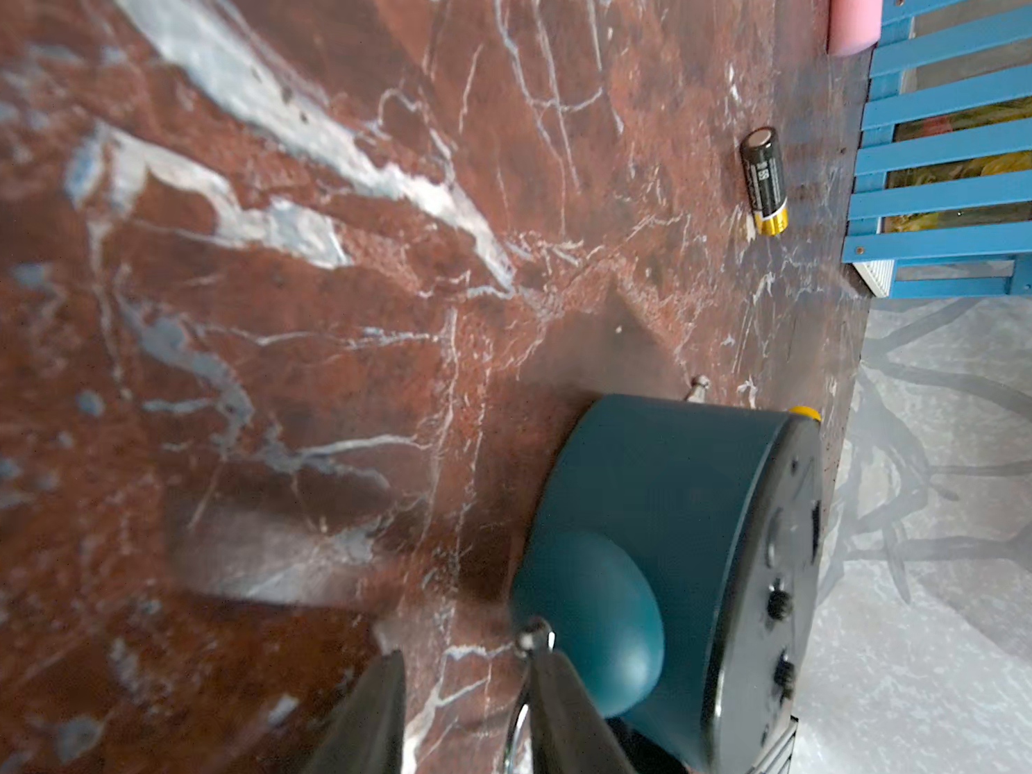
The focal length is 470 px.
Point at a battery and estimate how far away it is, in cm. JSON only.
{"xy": [762, 160], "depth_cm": 20.8}
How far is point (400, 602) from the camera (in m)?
0.100
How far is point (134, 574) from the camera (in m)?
0.065
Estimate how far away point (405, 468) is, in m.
0.097
